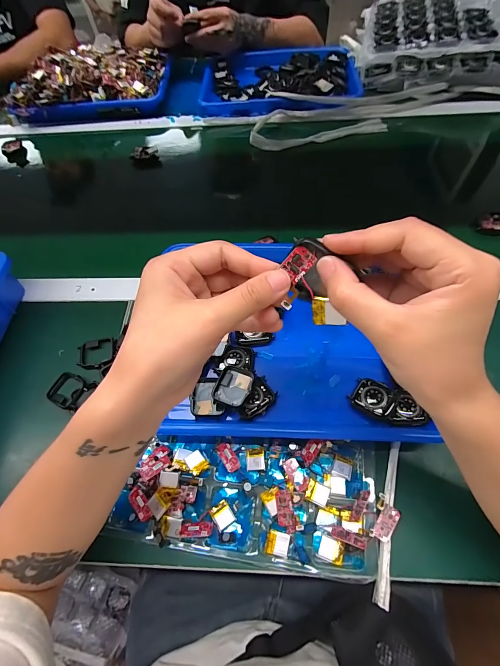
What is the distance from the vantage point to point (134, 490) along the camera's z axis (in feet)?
1.02

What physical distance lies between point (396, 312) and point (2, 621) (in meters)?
0.30

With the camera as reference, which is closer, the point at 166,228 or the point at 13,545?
the point at 13,545

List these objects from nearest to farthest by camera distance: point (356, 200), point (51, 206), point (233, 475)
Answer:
point (233, 475) → point (51, 206) → point (356, 200)

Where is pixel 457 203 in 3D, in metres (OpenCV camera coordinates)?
(1.015, -0.631, 1.574)

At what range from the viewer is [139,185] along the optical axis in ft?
5.14

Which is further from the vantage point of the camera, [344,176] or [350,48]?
[344,176]

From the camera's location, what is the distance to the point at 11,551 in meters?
0.22

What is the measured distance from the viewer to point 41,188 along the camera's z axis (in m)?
1.27

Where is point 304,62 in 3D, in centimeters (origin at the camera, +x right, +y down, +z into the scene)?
(12.0, -59.2, 70.6)

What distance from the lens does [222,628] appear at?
390 millimetres

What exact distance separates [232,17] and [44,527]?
90.8 centimetres

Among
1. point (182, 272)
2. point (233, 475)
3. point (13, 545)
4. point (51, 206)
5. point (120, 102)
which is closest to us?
point (182, 272)

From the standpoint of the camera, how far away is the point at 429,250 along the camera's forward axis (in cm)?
15.8

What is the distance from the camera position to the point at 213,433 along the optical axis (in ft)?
1.07

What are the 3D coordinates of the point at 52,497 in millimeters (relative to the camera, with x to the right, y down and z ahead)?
(-128, 106, 209)

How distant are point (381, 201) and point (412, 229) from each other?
210.5cm

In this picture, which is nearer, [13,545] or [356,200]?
[13,545]

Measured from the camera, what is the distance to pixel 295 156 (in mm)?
1893

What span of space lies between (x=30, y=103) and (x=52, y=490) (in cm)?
81.8

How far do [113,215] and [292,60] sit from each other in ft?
3.80

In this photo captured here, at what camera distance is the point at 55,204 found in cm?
132.5

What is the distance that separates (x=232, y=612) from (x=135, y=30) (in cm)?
127.2
